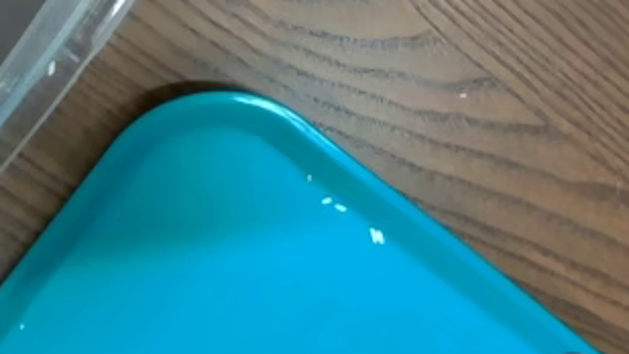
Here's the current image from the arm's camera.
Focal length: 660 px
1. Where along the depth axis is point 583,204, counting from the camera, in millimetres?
Approximately 294 millimetres.
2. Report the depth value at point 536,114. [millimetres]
Approximately 280 millimetres.
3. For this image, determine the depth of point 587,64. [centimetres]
Approximately 28.1 centimetres.
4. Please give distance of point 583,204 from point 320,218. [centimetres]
Approximately 11.5 centimetres.
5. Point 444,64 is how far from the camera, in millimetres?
Approximately 264 millimetres.
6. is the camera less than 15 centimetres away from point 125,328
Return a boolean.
False
